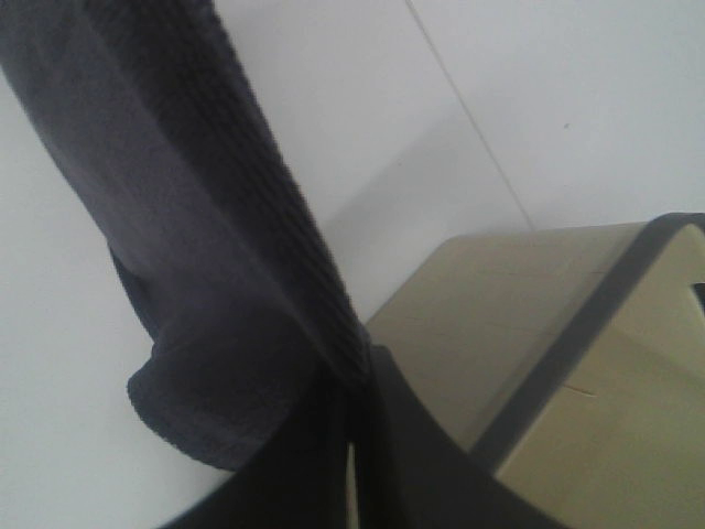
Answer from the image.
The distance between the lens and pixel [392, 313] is 0.43 metres.
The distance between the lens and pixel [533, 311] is 0.30 metres.
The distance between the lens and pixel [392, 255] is 0.46 metres.
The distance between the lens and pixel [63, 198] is 0.34 metres.
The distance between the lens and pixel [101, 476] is 0.36 metres.
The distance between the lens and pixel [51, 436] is 0.34 metres.
